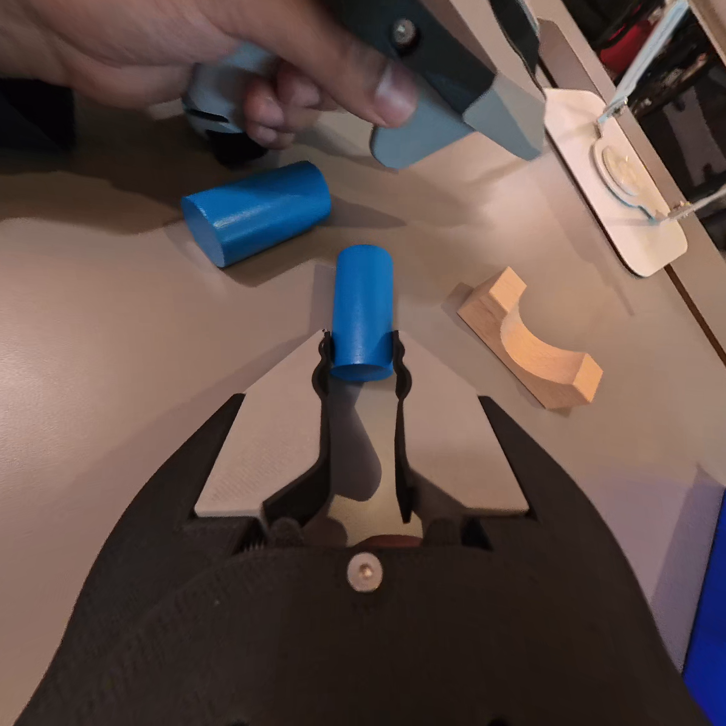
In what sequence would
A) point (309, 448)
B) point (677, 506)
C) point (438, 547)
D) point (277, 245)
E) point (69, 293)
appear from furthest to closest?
point (677, 506), point (277, 245), point (69, 293), point (309, 448), point (438, 547)

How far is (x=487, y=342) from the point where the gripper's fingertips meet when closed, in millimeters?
92

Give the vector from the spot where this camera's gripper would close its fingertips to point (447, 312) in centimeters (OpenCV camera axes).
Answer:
(5.4, -1.8, 4.2)

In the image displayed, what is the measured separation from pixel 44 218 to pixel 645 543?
0.38 metres

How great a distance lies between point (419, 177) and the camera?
217 millimetres

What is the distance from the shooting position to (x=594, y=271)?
0.28 metres

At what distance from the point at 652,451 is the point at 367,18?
318mm

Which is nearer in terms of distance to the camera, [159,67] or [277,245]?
[159,67]

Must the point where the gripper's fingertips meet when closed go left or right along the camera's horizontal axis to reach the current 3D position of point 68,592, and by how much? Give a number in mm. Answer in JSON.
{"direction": "left", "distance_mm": 95}

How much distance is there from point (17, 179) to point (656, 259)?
1.626 feet

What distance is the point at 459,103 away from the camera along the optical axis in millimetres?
104

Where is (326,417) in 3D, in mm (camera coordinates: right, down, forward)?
(-10, 15, 86)

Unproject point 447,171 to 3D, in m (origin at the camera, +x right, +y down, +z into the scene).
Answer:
(0.064, -0.146, 0.232)

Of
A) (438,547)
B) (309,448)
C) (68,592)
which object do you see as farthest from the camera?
(68,592)

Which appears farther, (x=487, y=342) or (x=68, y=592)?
(x=487, y=342)

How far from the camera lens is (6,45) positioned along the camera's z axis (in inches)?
3.63

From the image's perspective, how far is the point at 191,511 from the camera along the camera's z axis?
0.06 metres

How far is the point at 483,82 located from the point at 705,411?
36.8 centimetres

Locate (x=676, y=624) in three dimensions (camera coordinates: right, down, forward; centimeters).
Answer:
(20.5, 17.1, 19.9)

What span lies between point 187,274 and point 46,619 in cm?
12.9

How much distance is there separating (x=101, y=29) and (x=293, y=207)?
7.4cm

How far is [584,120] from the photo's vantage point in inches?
13.70

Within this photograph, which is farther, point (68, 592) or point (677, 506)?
point (677, 506)

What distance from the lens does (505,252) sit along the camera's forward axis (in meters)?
0.23

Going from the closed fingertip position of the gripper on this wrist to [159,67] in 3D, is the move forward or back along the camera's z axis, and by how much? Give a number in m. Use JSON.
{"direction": "back", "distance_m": 0.045}

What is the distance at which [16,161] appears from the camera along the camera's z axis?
0.406 ft

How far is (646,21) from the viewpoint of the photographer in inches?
67.20
